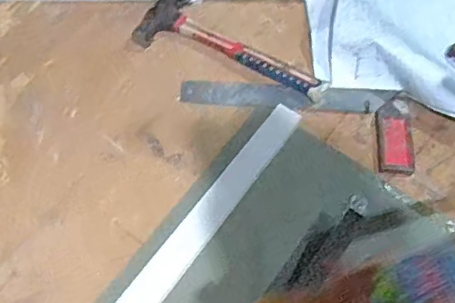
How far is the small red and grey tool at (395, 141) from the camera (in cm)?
64.2
